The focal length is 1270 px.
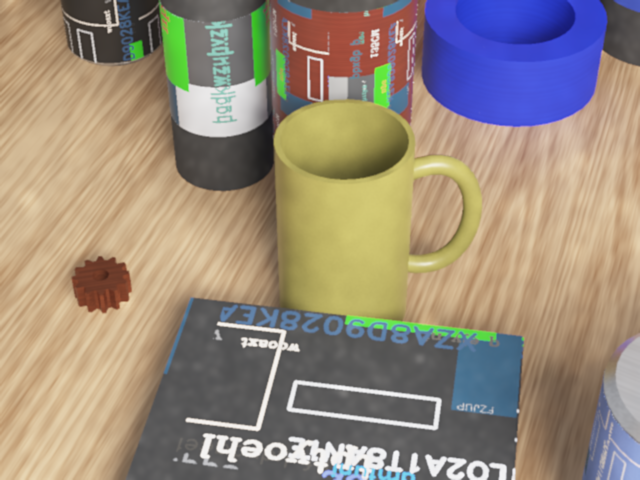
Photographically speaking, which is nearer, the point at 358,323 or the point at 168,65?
the point at 358,323

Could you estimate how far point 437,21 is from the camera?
31.38 inches

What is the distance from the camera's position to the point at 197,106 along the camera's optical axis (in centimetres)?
70.9

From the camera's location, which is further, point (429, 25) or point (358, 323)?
point (429, 25)

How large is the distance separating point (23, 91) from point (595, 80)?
0.370m

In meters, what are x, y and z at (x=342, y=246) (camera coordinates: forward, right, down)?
(0.602, 0.011, 0.003)

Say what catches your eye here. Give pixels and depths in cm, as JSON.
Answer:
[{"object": "gear", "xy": [102, 284], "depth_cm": 66.7}]

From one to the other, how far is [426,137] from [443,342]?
20.5 cm

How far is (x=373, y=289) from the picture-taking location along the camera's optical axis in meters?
0.625

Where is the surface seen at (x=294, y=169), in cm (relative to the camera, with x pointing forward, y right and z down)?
(58.5, -1.2, -3.3)

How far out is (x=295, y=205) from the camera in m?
0.598

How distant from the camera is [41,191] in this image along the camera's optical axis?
747 mm

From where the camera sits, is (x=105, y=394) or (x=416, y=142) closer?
(x=105, y=394)

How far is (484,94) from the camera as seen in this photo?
2.569 feet

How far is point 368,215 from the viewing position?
59.2cm

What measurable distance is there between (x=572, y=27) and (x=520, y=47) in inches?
1.65

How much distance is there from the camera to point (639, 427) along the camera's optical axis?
468 millimetres

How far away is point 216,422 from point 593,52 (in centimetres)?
35.9
